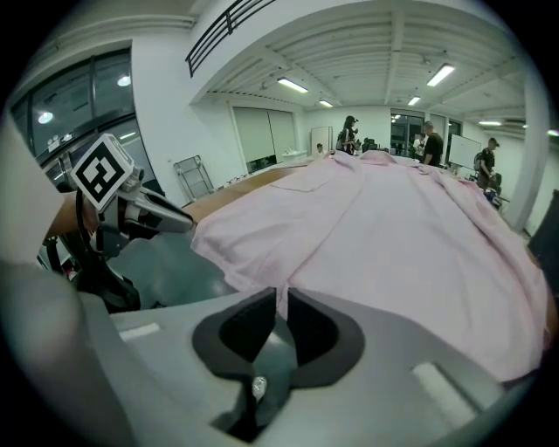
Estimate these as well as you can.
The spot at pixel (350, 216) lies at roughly 7.8 in from the camera.
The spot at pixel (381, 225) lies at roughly 6.5 in from the camera.
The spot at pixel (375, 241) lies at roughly 5.6 in from the camera.
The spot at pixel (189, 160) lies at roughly 97.4 in from the camera.
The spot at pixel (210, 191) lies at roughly 118.3 in from the camera.
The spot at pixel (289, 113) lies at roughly 195.9 in from the camera.
